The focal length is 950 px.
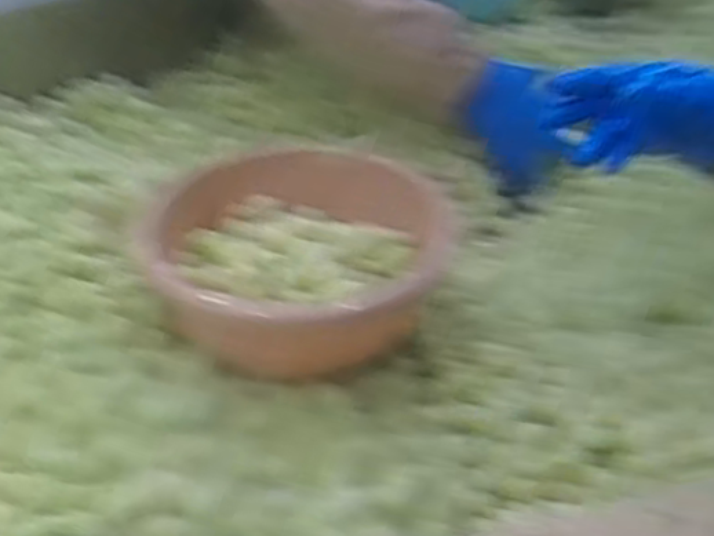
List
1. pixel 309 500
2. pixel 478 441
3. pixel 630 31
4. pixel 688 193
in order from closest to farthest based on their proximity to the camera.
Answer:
pixel 309 500 < pixel 478 441 < pixel 688 193 < pixel 630 31

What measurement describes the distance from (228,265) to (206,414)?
5.74 inches

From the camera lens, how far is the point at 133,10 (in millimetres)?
1132

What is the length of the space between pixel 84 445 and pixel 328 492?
16.6 centimetres

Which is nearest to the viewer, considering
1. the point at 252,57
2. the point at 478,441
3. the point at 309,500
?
the point at 309,500

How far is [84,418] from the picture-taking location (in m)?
0.63

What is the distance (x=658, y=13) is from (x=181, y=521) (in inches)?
52.31

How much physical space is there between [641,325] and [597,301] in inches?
1.75

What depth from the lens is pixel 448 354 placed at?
2.504 ft

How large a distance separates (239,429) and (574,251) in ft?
1.57

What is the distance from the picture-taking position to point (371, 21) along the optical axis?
40.77 inches

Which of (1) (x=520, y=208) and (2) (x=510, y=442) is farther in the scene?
(1) (x=520, y=208)

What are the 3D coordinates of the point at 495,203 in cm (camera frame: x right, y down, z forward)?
(15.2, -7.1, 111.0)

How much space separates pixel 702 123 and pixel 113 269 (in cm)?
44.9

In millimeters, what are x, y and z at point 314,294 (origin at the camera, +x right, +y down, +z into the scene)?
(-33, 20, 732)

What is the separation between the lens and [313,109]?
117.4cm

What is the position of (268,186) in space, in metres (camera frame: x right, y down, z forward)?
(-0.078, -0.070, 0.825)

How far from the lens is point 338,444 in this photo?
2.141 ft

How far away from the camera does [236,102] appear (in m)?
1.17

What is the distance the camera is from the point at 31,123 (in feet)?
3.22

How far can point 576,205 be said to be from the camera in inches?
43.05

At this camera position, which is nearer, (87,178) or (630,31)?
(87,178)

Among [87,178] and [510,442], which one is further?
[87,178]
